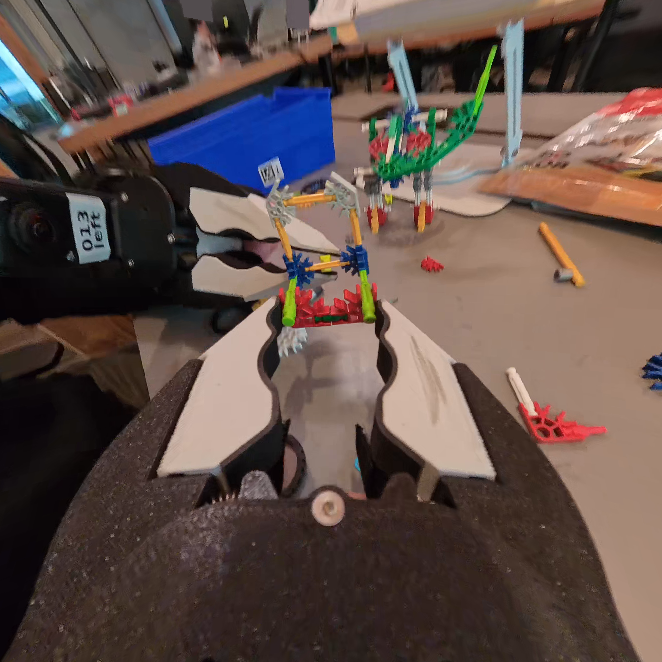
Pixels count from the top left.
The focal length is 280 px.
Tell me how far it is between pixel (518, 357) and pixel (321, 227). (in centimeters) It's about 28.1 cm.
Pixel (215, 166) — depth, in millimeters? Somewhere near 415 mm.
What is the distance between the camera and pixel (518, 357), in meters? 0.195 m or so.
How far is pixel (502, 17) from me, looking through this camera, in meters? 0.221 m, roughly.
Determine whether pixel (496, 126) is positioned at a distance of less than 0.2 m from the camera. no
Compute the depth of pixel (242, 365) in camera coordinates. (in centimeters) It's roughly 9.0 cm from the lens.
